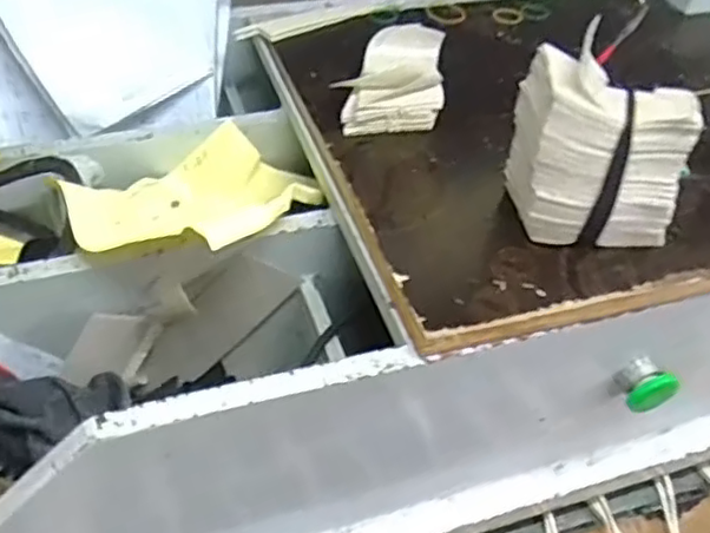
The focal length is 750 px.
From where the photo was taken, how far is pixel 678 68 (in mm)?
686

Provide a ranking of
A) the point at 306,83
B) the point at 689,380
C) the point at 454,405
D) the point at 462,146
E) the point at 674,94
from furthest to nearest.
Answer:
the point at 689,380 > the point at 454,405 > the point at 306,83 > the point at 462,146 > the point at 674,94

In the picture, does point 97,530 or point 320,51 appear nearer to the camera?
point 97,530

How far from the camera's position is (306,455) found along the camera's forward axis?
663 millimetres

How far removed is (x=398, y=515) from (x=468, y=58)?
0.410 metres

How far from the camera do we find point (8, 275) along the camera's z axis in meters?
0.500

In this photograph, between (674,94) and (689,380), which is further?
(689,380)

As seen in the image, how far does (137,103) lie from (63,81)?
0.065 m

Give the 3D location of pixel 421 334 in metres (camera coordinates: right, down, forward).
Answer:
(0.039, 0.039, 0.435)

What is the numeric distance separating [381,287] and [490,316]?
0.075 m

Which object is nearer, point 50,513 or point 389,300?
point 389,300

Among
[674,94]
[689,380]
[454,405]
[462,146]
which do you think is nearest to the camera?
[674,94]

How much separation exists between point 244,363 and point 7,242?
0.692 feet

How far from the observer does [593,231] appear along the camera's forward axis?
0.477 m

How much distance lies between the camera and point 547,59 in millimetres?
462

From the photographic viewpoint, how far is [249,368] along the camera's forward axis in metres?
0.640

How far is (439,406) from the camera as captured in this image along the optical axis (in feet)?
2.285

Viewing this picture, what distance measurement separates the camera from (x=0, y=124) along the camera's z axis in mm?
686

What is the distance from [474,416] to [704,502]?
0.713 ft

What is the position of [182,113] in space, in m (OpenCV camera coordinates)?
(-0.167, -0.148, 0.723)

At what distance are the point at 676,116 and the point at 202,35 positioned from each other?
0.443 m

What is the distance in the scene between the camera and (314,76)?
0.646 metres

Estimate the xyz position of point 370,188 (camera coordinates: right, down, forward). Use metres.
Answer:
(0.011, -0.055, 0.521)
